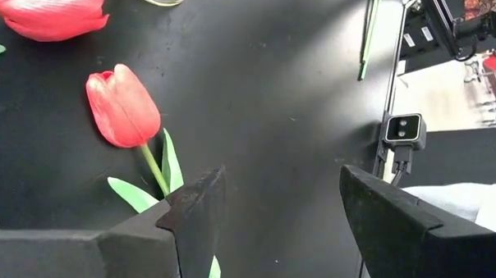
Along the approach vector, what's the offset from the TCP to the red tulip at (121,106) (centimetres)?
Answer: 5.5 centimetres
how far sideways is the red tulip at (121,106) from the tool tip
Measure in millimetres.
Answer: 93 millimetres to the left
